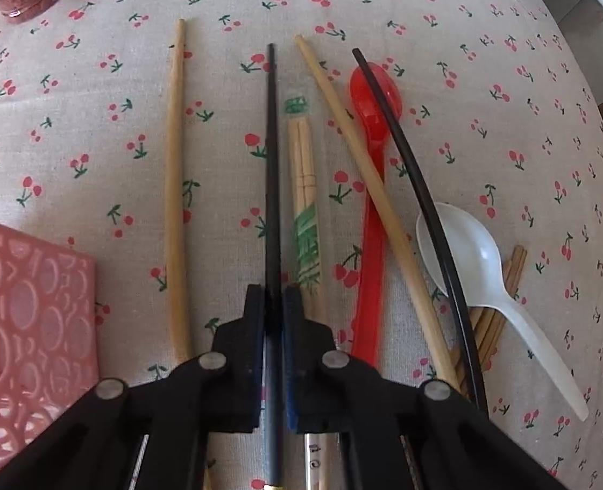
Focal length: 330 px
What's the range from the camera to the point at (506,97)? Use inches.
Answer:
Looking through the camera, the point at (506,97) is about 6.6 inches away.
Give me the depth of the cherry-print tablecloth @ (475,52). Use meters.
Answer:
In this image, the depth of the cherry-print tablecloth @ (475,52) is roughly 0.169 meters.
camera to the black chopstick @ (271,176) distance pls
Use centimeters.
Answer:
In this image, the depth of the black chopstick @ (271,176) is roughly 13.4 centimeters.
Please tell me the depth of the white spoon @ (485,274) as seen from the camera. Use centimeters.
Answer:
Measured from the camera, the white spoon @ (485,274) is 13.8 centimeters away.
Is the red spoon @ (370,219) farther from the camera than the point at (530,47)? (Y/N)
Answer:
N
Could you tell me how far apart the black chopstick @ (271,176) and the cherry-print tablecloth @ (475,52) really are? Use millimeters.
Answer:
The 3D distance between the black chopstick @ (271,176) and the cherry-print tablecloth @ (475,52) comes to 164 millimeters.
